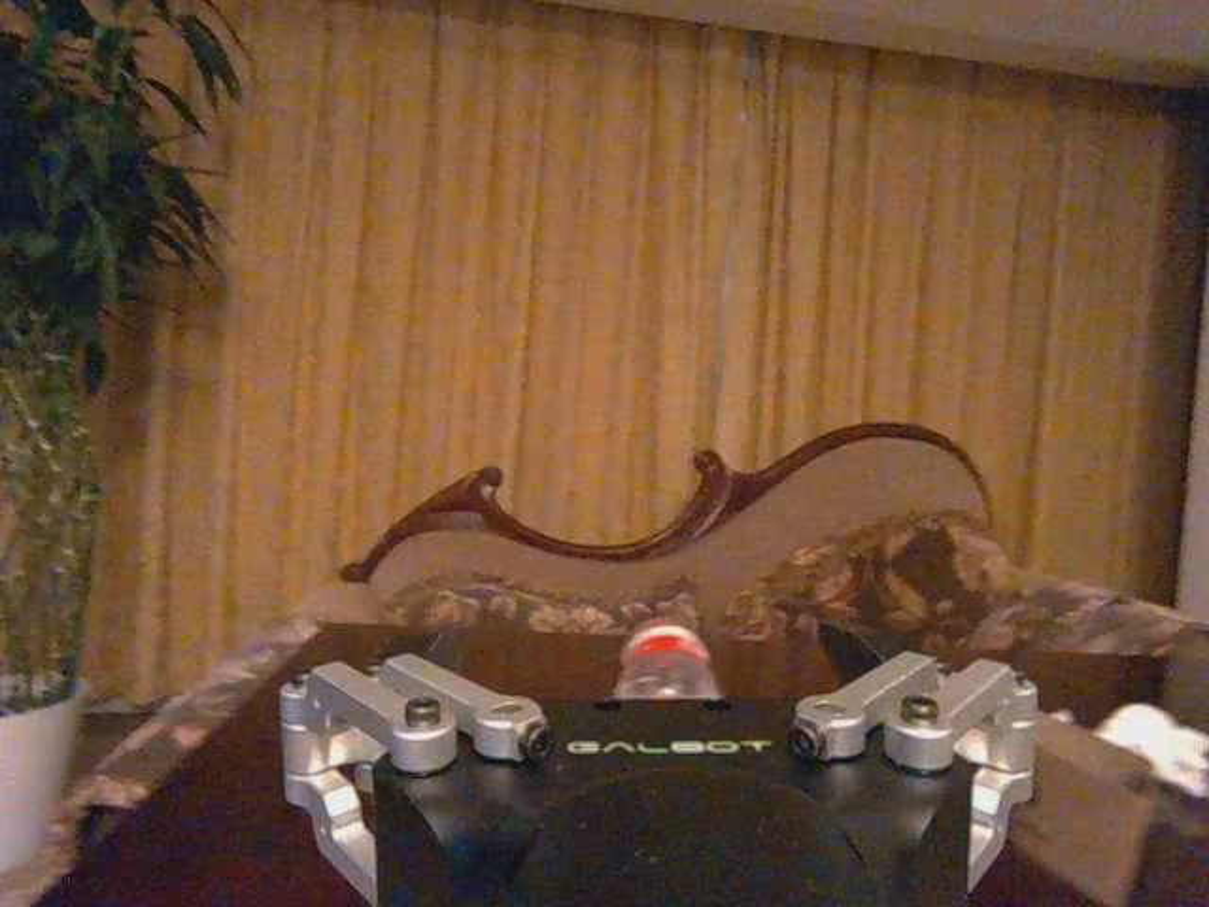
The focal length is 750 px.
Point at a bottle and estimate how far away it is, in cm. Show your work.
Position in the image: (664, 664)
Edge pixels: (620, 659), (711, 659)
Size in the image = 711 − 620 = 91 px
Real size ≈ 6.0 cm
Depth = focal length × real size ÷ size in the image = 750 × 6.0 ÷ 91 = 49.5 cm
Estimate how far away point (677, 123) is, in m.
2.399
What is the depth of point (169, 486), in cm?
224.8
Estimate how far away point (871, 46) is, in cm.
242.1
